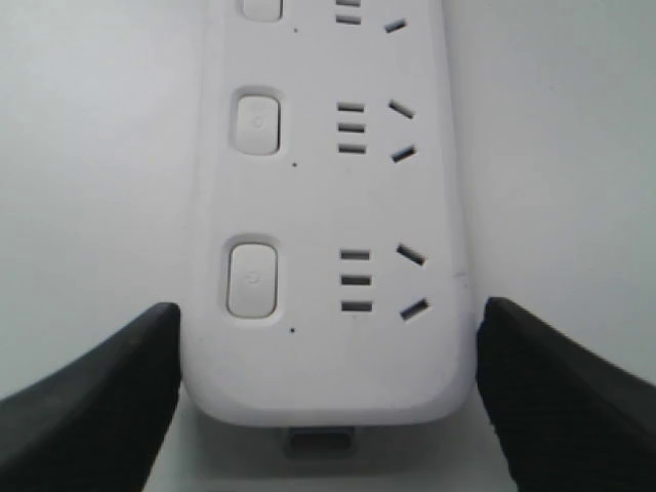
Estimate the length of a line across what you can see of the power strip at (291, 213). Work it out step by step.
Physical size ≈ 6.8 cm
Edges: (194, 213), (460, 213)
Size in the image = 460 − 194 = 266 px
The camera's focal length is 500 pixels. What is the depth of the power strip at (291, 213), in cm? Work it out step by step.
Distance = focal length × physical size ÷ size in the image = 500 × 6.8 ÷ 266 = 12.8 cm
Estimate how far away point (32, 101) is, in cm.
15.5
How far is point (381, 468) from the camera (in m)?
0.136
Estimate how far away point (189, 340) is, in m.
0.095
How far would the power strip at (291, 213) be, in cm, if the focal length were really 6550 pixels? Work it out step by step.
Distance = focal length × physical size ÷ size in the image = 6550 × 6.8 ÷ 266 = 167.4 cm
